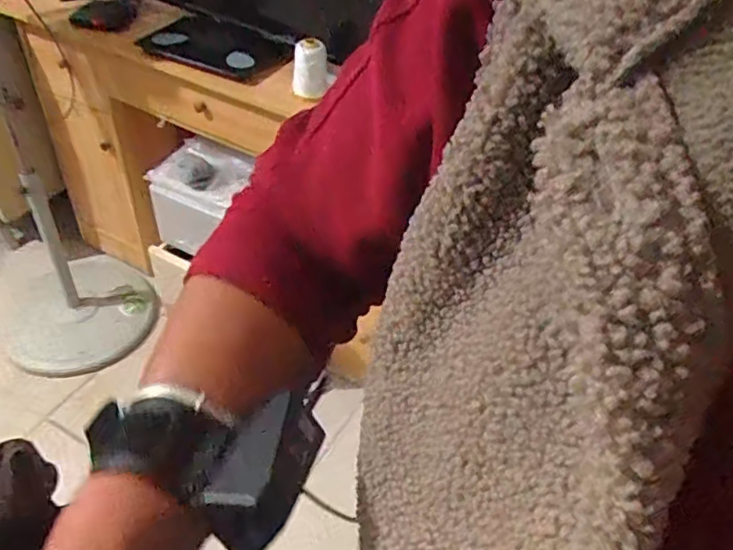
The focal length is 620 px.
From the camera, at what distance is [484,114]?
0.21 m

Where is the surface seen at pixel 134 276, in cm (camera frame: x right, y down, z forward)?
(-61.6, 0.5, 164.0)

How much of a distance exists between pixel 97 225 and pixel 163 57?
640 mm

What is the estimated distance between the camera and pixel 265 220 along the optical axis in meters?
0.32

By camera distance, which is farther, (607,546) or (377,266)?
(377,266)

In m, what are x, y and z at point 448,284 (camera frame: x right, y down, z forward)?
(0.032, 0.004, 0.243)

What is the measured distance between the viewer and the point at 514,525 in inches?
7.77

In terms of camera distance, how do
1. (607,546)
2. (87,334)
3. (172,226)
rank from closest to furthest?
1. (607,546)
2. (172,226)
3. (87,334)

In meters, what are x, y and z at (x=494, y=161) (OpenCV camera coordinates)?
(0.045, -0.040, 0.217)

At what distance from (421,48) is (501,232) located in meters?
0.10

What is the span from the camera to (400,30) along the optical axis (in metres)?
0.28

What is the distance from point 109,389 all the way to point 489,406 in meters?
1.46

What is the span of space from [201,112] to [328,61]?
28.0cm

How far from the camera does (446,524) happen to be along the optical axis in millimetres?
220

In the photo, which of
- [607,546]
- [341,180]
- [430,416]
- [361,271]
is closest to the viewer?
[607,546]

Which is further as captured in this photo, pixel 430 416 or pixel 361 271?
pixel 361 271

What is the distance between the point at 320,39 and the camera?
1073 millimetres

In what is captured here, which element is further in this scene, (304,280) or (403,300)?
(304,280)

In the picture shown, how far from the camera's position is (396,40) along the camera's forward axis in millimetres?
277

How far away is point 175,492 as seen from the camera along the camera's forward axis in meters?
0.25

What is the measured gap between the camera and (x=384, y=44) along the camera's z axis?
0.28 m

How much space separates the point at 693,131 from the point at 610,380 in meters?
0.06

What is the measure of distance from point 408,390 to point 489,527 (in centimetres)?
6.6
